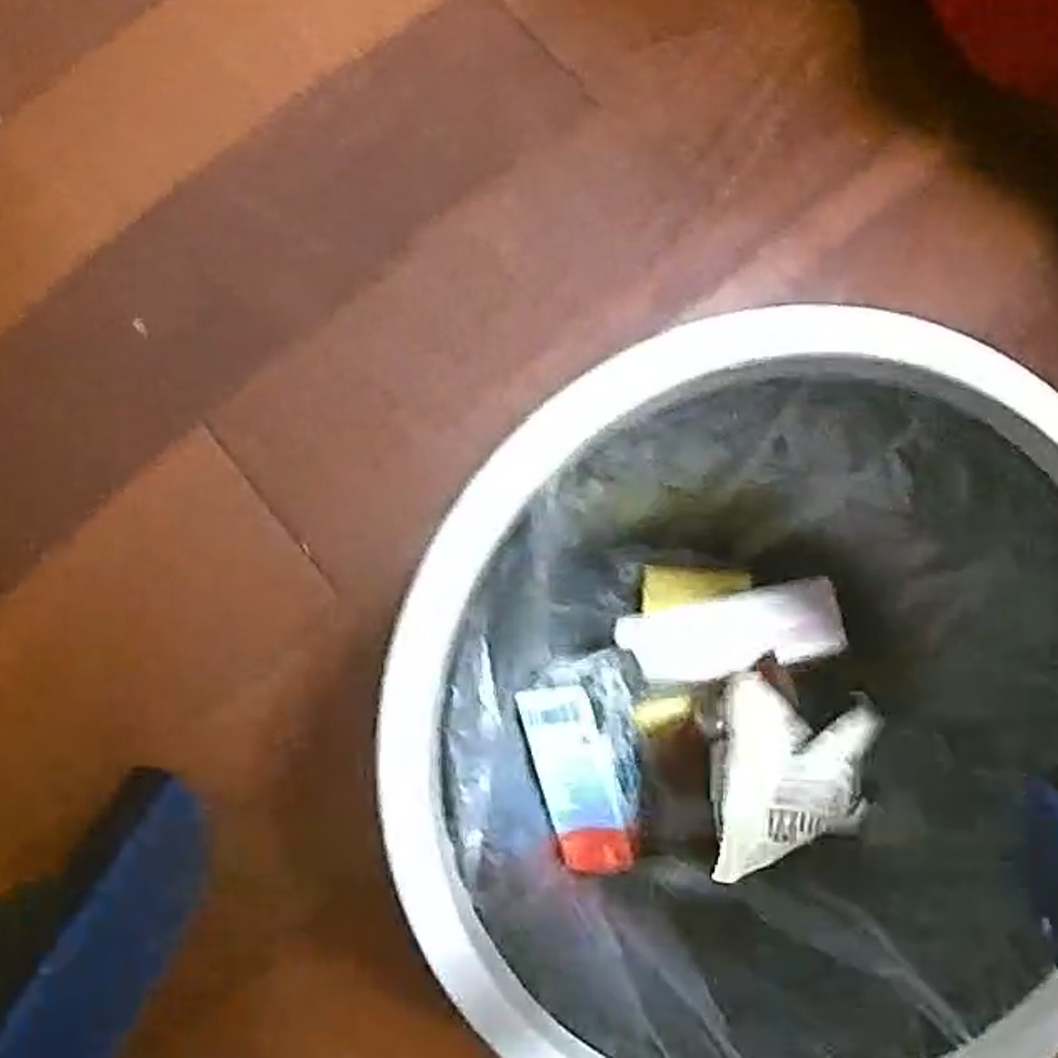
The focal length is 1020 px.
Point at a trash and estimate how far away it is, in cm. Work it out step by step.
Pixel: (702, 642)
Endpoints: (635, 656), (840, 613)
Apparent size = sqrt((840 - 635)^2 + (656 - 613)^2) = 209 px
Physical size ≈ 9.7 cm
Depth = focal length * physical size / apparent size = 1020 * 9.7 / 209 = 47.3 cm
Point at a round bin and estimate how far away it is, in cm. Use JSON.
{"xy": [850, 1002], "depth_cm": 31.5}
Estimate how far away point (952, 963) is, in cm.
31.0
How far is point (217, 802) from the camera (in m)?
0.489
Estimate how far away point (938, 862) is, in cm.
36.2
